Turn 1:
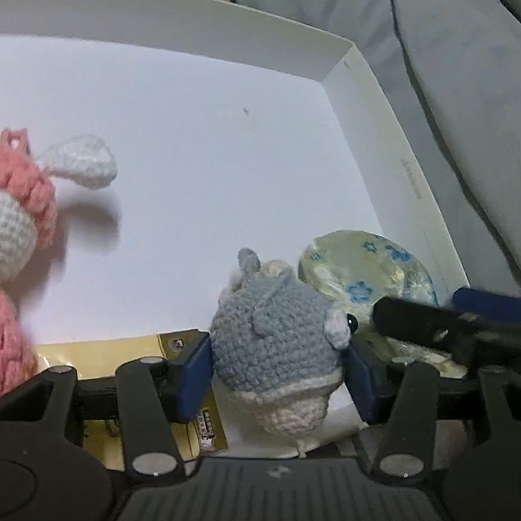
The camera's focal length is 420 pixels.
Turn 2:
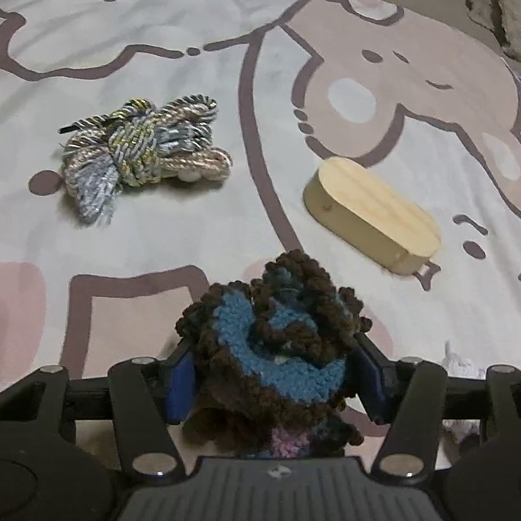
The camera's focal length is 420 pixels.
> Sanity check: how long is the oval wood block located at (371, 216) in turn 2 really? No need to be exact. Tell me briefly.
My estimate is 9 centimetres.
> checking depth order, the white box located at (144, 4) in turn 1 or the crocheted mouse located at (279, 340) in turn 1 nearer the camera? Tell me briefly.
I'd say the crocheted mouse.
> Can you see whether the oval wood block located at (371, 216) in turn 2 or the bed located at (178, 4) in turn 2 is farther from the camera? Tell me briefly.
My answer is the bed.
